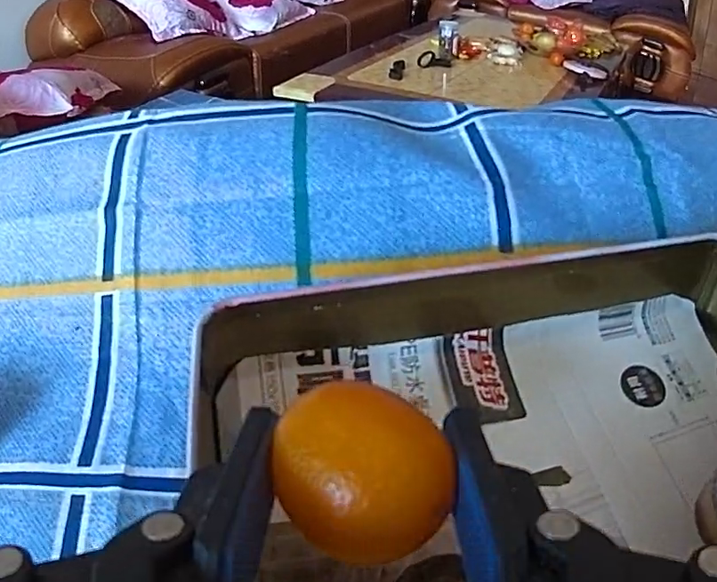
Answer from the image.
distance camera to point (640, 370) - 7.3in
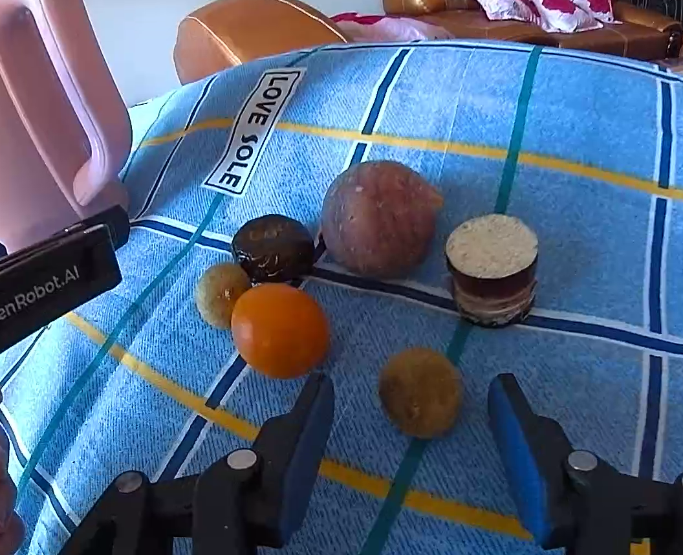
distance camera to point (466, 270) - 5.1in
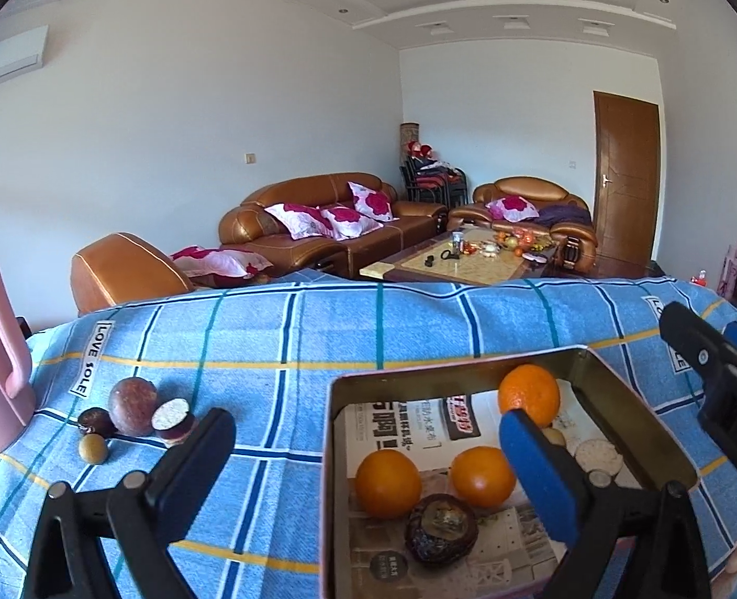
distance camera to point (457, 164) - 153.1in
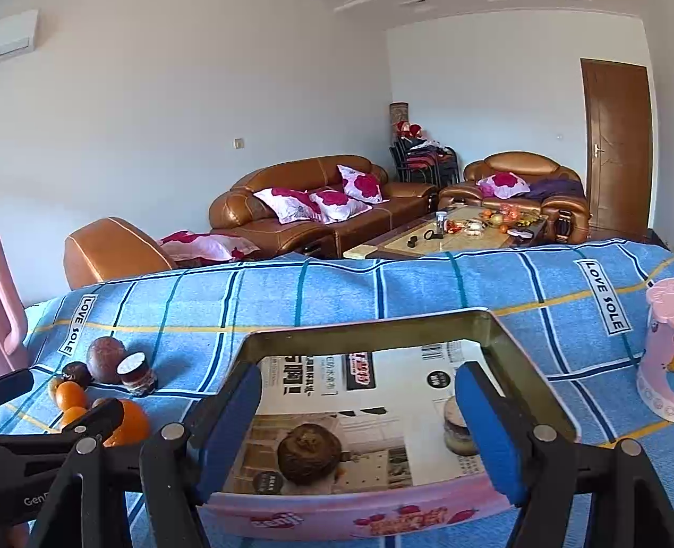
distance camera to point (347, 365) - 10.4in
